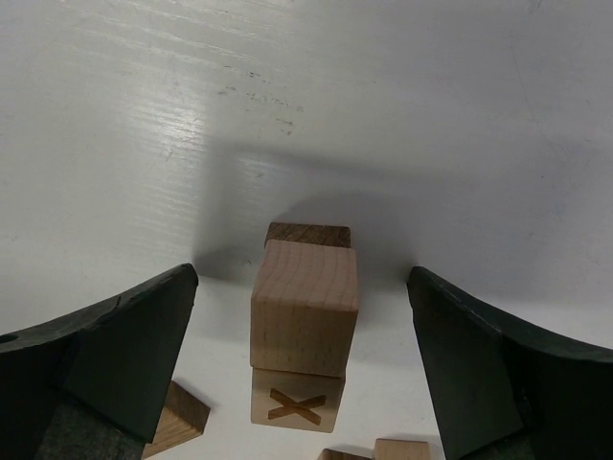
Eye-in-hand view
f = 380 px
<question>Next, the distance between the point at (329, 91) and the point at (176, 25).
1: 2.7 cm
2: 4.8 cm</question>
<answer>2: 4.8 cm</answer>
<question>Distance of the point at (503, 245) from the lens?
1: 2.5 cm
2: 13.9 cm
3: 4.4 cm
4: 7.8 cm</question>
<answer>2: 13.9 cm</answer>
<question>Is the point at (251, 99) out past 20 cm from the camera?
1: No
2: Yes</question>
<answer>1: No</answer>
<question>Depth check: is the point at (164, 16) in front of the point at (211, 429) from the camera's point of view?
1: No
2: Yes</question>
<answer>2: Yes</answer>
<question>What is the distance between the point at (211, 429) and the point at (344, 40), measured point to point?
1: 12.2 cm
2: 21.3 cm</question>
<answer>2: 21.3 cm</answer>
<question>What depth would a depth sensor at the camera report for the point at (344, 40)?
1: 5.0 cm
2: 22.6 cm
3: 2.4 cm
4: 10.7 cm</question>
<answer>4: 10.7 cm</answer>
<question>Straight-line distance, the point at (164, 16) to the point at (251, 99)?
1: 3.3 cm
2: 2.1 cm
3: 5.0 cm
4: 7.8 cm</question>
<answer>1: 3.3 cm</answer>
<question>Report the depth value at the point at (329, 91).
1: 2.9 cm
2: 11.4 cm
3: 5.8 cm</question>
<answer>2: 11.4 cm</answer>
